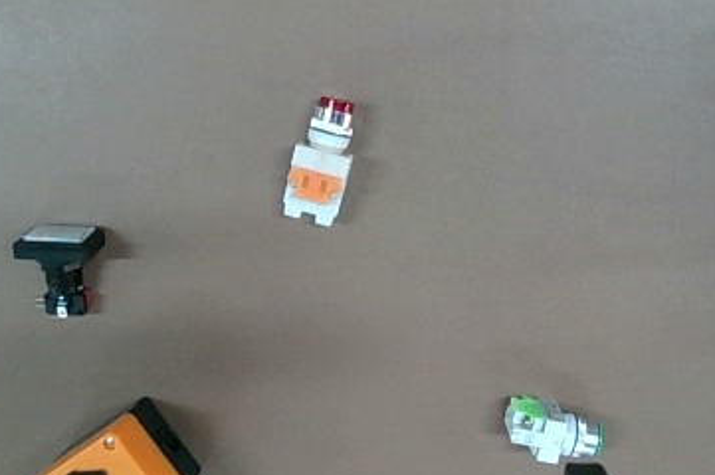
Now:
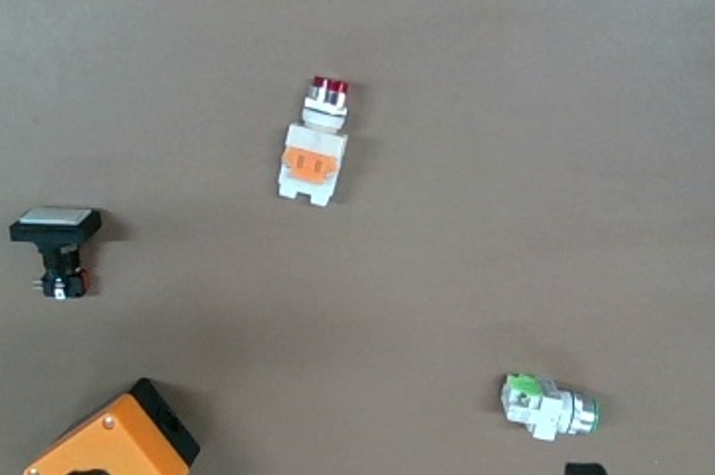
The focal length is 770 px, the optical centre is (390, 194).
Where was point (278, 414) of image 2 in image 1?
[280, 434]
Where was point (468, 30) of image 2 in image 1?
[474, 52]
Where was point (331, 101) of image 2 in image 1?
[337, 122]
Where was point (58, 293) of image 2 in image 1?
[60, 311]
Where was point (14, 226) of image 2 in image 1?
[18, 244]
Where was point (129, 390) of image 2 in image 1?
[131, 410]
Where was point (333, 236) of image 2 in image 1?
[338, 256]
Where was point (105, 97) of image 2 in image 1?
[111, 116]
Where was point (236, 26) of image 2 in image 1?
[243, 46]
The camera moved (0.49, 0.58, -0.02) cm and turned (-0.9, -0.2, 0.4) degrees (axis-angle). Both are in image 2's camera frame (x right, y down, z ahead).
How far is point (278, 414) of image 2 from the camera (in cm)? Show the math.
Same point in image 1: (280, 434)
Lens distortion: small
With the camera's turn undone = (280, 434) rotated by (0.9, 0.2, -0.4) degrees = (285, 421)
Disparity in x = 285 - 278 = 7 px, too small to triangulate
Estimated depth ≈ 55.8 cm
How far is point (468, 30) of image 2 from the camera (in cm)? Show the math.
Same point in image 1: (474, 52)
Lens distortion: small
With the camera's turn undone = (474, 52) rotated by (0.9, 0.2, -0.4) degrees = (476, 39)
Disparity in y = 39 - 30 = 9 px, too small to triangulate
Estimated depth ≈ 50.7 cm
